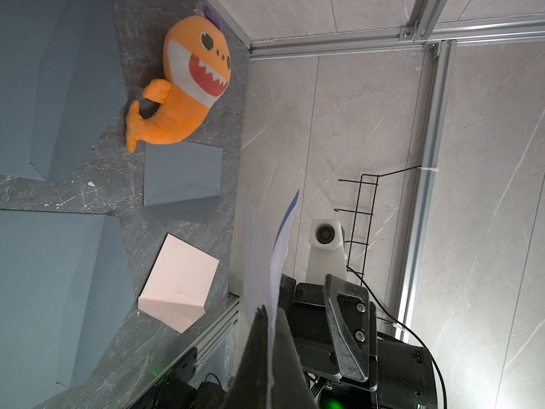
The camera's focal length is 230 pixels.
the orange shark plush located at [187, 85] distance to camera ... 34 centimetres
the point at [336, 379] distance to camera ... 19 centimetres
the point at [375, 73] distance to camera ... 58 centimetres
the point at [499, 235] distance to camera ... 52 centimetres
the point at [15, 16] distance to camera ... 21 centimetres
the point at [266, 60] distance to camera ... 69 centimetres
